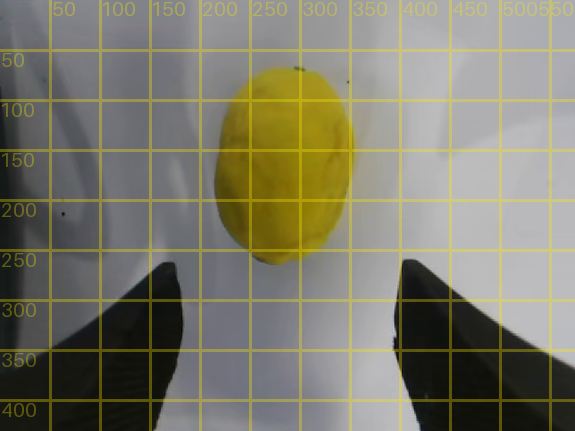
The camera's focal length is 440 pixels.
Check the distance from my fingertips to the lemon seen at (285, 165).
1.6 inches
